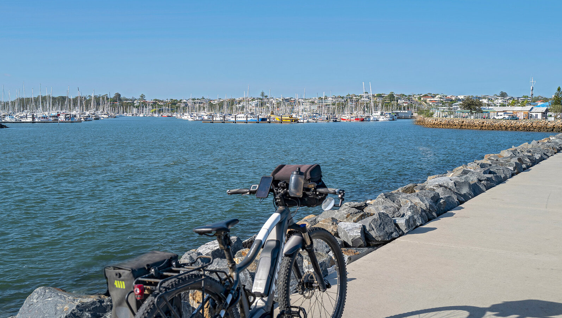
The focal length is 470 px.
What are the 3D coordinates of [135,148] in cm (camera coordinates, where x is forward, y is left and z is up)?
(4697, 1473, 108)

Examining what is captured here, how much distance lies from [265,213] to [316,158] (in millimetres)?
22409

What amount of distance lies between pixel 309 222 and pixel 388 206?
5.37 feet

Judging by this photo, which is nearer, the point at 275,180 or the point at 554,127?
the point at 275,180

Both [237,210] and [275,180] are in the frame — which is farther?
[237,210]

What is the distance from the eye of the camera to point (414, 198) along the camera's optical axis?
943 cm

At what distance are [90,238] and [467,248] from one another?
30.5ft

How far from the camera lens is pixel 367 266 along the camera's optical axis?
19.4ft

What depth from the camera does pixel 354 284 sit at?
5.24m

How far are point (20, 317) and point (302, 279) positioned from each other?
3.51 metres

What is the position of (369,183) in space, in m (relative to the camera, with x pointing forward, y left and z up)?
(21.62, -4.00, -1.10)

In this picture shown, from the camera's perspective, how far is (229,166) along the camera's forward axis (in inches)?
1167

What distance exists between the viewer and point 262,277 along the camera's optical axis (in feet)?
11.2

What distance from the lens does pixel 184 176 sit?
80.4 ft

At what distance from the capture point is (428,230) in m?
7.82

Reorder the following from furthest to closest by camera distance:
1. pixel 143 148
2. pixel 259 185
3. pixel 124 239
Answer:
pixel 143 148
pixel 124 239
pixel 259 185

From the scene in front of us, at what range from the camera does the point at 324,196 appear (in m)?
3.67

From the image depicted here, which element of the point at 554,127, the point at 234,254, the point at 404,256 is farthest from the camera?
the point at 554,127

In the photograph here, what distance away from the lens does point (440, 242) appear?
7019 mm

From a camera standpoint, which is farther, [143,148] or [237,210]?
[143,148]

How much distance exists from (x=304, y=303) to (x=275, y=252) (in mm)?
1226

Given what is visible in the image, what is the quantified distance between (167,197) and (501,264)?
14054 millimetres

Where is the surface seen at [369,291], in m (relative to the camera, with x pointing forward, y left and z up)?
(5.04, -0.94, -1.41)
